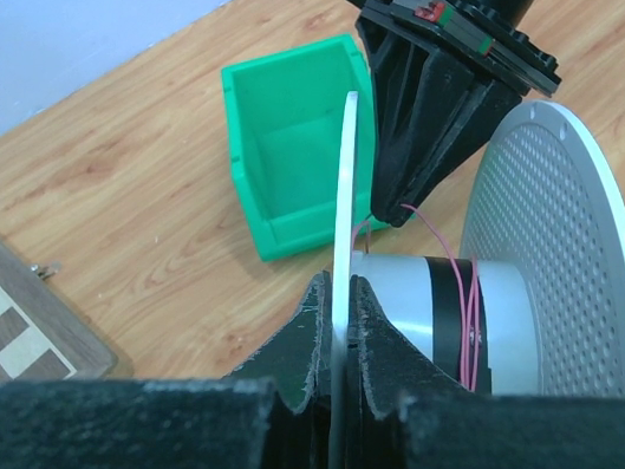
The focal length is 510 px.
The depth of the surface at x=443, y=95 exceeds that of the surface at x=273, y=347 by 4.8 inches.
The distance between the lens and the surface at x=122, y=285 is 17.0 inches.
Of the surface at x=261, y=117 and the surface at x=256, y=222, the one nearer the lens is the surface at x=256, y=222.
